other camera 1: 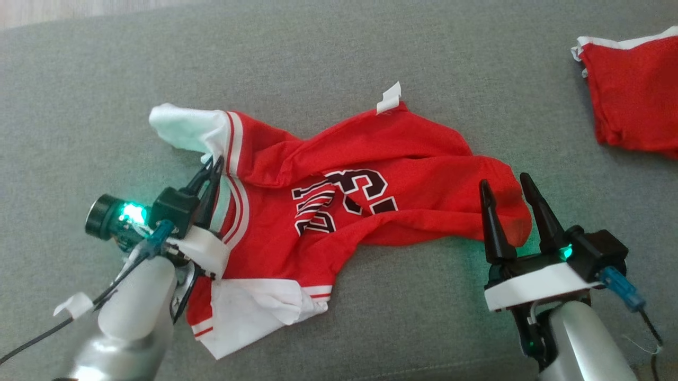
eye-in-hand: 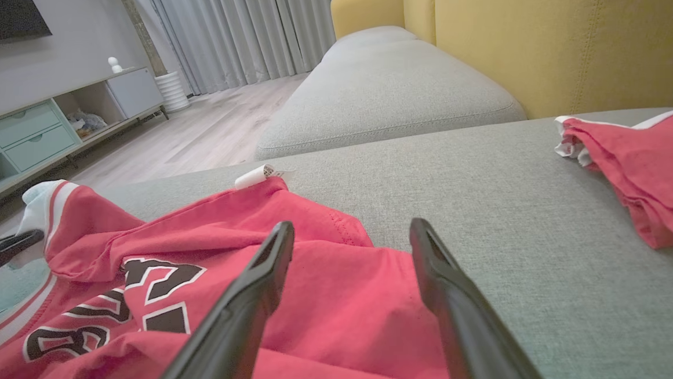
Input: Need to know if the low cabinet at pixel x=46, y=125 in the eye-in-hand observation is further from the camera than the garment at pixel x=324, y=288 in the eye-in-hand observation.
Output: Yes.
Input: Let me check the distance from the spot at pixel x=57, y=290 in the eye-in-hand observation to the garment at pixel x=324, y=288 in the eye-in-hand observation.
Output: About 21.9 cm.
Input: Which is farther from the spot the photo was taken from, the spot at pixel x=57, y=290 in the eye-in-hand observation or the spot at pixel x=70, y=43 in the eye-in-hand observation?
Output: Probably the spot at pixel x=70, y=43 in the eye-in-hand observation.
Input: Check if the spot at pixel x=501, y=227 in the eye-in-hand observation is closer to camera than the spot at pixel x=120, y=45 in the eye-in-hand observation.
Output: Yes.
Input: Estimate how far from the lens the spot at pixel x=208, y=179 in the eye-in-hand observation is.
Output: The camera is 40.1 cm from the spot at pixel x=208, y=179 in the eye-in-hand observation.
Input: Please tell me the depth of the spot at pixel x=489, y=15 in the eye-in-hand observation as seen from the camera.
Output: I'd say 71.6 cm.
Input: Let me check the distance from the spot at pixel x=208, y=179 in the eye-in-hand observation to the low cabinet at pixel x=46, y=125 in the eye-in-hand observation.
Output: 230.3 cm
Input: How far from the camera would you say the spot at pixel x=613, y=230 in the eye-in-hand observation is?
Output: It's roughly 17.3 cm from the lens.
